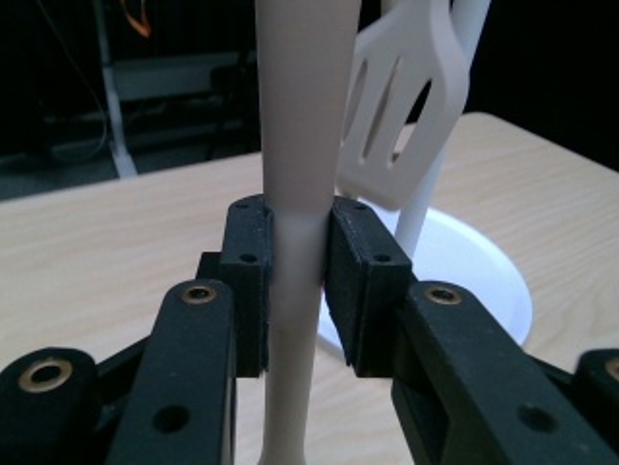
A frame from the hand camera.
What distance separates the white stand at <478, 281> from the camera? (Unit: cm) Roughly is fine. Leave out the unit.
36
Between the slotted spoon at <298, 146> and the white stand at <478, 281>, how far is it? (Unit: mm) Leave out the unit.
316
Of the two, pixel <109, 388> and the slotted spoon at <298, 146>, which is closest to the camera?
pixel <109, 388>
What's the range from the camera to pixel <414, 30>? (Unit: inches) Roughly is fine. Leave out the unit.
9
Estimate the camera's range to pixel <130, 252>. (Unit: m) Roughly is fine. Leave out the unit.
0.35
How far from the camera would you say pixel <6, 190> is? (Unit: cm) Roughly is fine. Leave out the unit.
144
